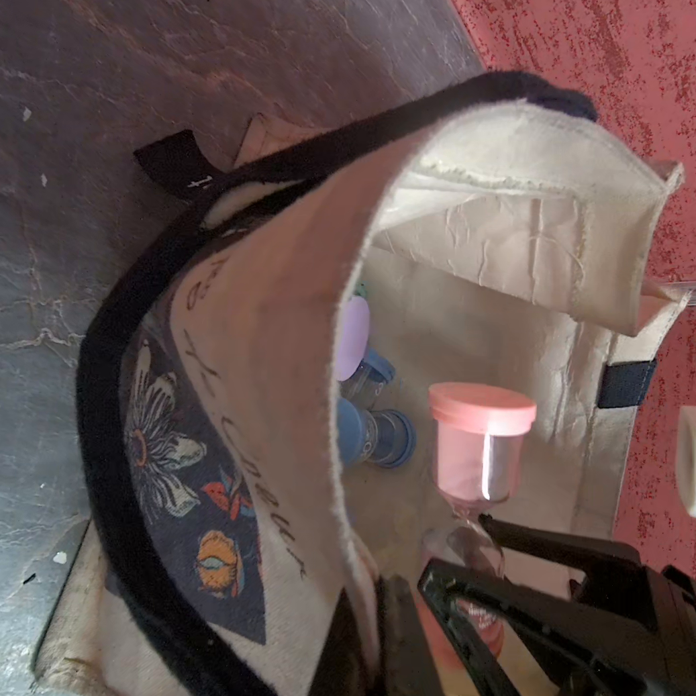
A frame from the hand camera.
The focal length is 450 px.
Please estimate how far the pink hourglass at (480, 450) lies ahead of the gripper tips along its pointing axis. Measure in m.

0.091 meters

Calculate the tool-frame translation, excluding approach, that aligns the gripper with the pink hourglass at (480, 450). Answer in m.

0.046 meters to the right, 0.036 meters down

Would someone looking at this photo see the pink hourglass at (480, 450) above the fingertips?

yes

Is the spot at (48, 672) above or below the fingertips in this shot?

below

